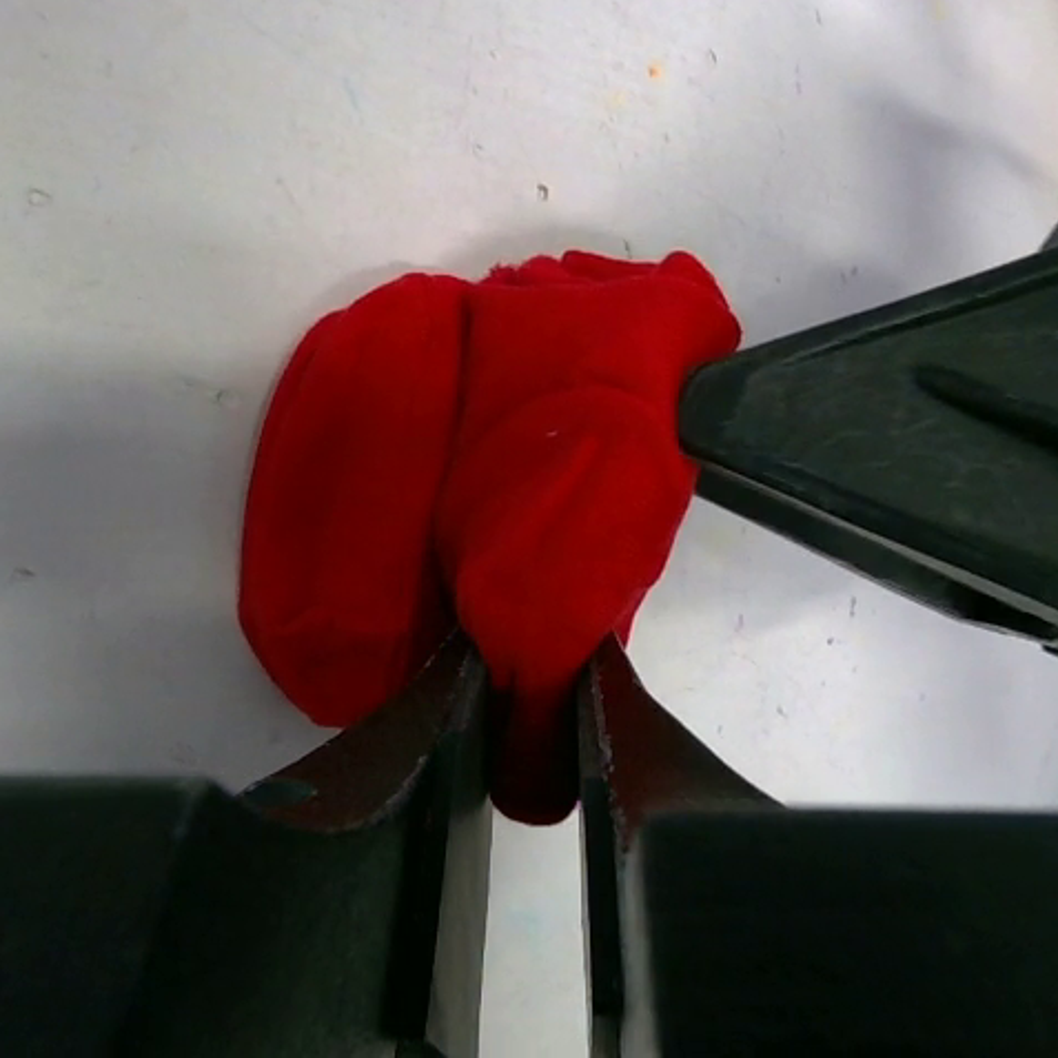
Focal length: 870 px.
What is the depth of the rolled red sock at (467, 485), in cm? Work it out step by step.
Real size ≈ 6.4 cm
Endpoints: (266, 409), (664, 560)
Apparent size = √((664 - 266)² + (560 - 409)²) = 426 px
Distance from the camera = focal length × real size / apparent size = 870 × 6.4 / 426 = 13.1 cm
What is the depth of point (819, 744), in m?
0.275
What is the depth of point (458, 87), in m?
0.152
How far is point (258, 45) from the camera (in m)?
0.127
